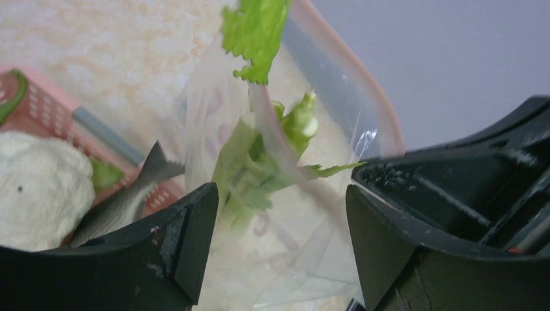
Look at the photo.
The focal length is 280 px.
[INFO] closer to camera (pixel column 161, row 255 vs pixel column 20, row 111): pixel column 161, row 255
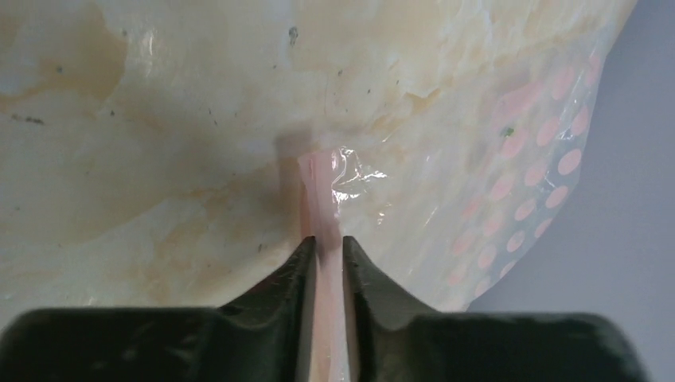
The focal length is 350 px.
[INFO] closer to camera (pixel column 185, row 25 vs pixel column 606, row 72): pixel column 185, row 25
